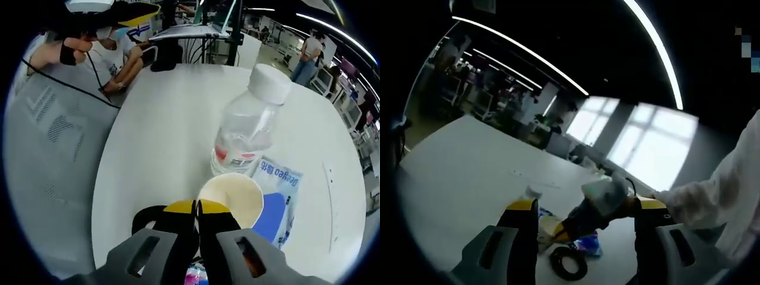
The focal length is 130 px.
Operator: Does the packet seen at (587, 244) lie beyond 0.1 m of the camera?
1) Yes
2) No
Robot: 1)
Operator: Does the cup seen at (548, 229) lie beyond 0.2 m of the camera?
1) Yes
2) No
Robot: 1)
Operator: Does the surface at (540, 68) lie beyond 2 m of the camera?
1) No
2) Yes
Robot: 2)
